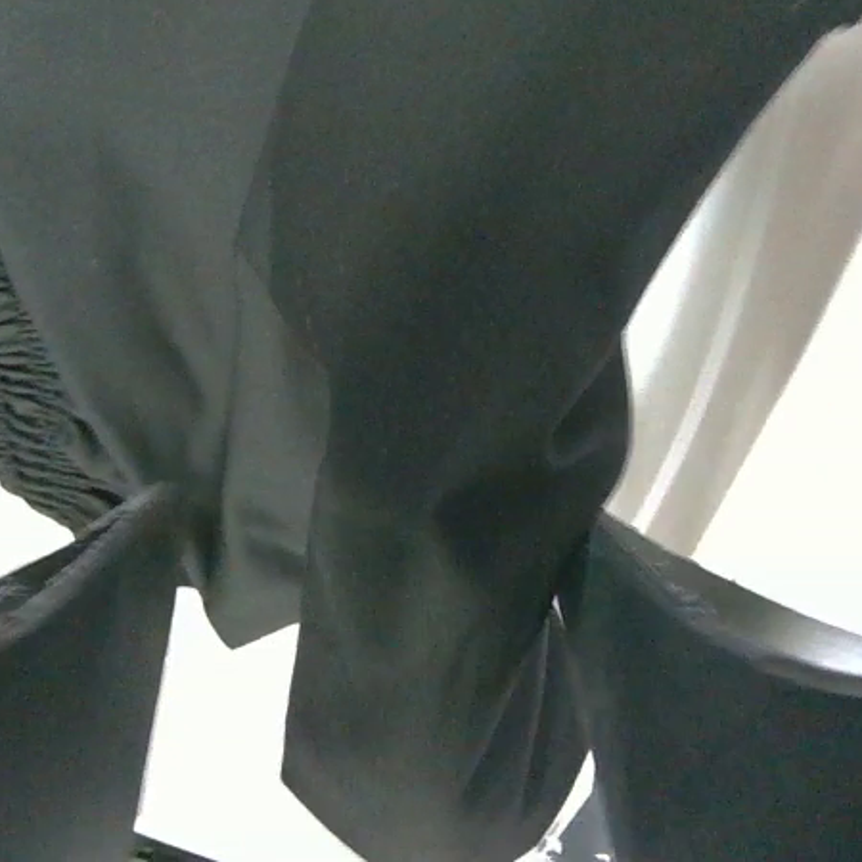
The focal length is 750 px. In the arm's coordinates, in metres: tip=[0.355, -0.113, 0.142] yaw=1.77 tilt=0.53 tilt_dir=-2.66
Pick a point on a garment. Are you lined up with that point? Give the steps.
Garment: at (426, 230)
Spot straight below the gripper: (366, 508)
Error right in the picture ≈ 0.009 m
Error up in the picture ≈ 0.051 m
Picture right, in the arm's axes = (cos(yaw), sin(yaw)) = (cos(1.77), sin(1.77)) = (-0.198, 0.980)
Picture up, in the arm's axes = (-sin(yaw), cos(yaw)) = (-0.980, -0.198)
Move = error right × picture right + error up × picture up = 0.009 × (-0.198, 0.980) + 0.051 × (-0.980, -0.198) = (-0.052, -0.001) m
Goal = tip + move = (0.355, -0.113) + (-0.052, -0.001) = (0.303, -0.114) m
Distance to move = √((-0.052)² + (-0.001)²) = 0.052 m
Lined up (within 0.02 m)? 0.052 ≥ 0.02, so no
